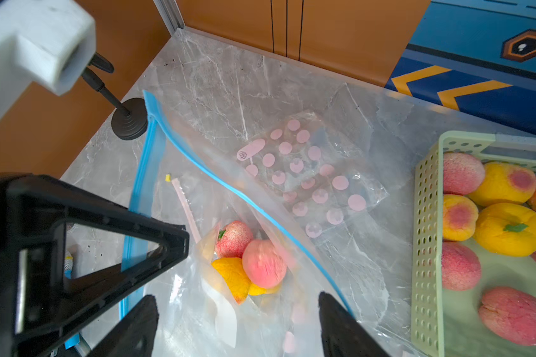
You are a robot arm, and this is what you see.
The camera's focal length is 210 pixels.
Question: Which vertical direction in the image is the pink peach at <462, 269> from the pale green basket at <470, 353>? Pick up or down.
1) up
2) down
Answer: 1

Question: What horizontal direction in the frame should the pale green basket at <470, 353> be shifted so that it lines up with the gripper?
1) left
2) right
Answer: 1

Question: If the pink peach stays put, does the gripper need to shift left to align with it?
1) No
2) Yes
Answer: 1

